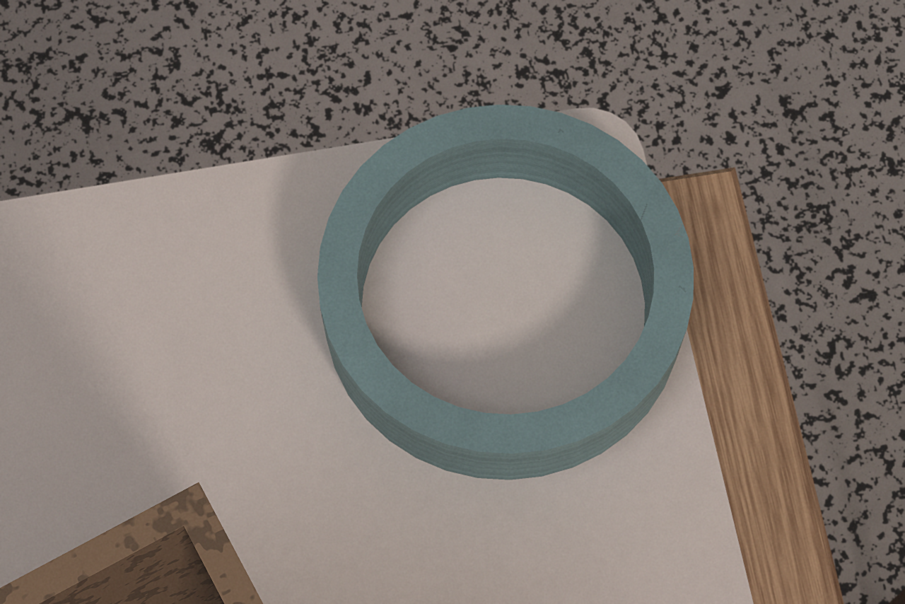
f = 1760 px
**Question:** For this image, determine the depth of the spot at column 715, row 82.
A: 29.8 inches
B: 60.1 inches
C: 121.3 inches
D: 244.6 inches
**Answer:** B

**Question:** Looking at this photo, what's the depth of the spot at column 413, row 153?
A: 29.7 inches
B: 18.2 inches
**Answer:** B

**Question:** Could you estimate how far the spot at column 379, row 185 is from the camera?
A: 18.1 inches
B: 37.4 inches
**Answer:** A

